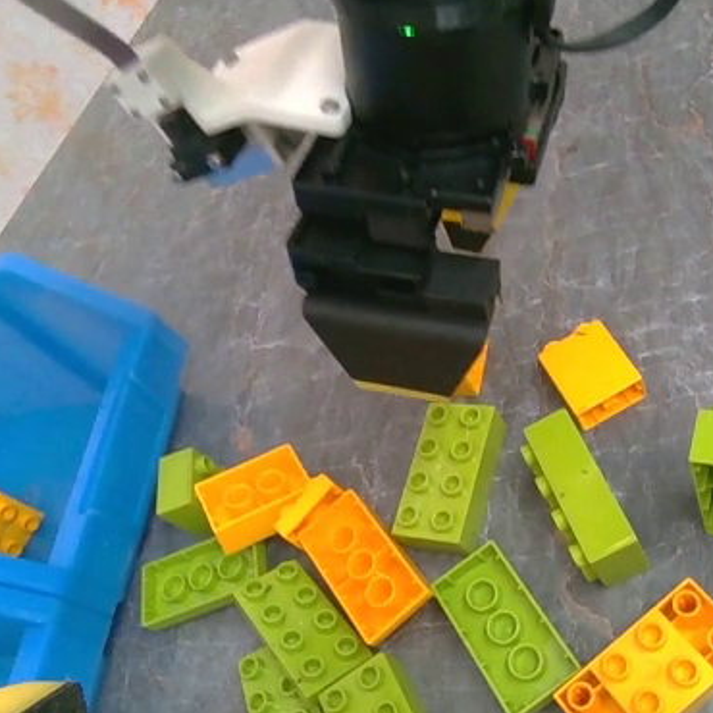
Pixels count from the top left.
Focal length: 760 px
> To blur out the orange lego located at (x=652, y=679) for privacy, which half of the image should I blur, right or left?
right
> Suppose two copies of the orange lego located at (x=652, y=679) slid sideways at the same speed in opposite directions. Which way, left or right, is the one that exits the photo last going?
left
